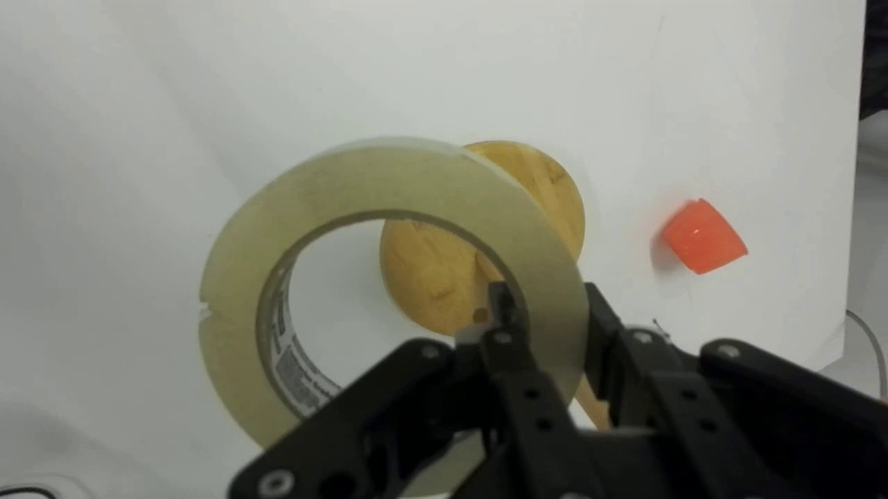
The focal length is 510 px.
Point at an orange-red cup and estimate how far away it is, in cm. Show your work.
Position in the image: (703, 237)
Endpoints: (678, 212), (724, 264)
Apparent size = √((724 − 678)² + (264 − 212)²) = 69 px
True size ≈ 5.5 cm
Depth = focal length × true size / apparent size = 510 × 5.5 / 69 = 40.7 cm
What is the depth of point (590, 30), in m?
0.340
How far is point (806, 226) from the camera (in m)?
0.487
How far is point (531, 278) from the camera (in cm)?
14.1
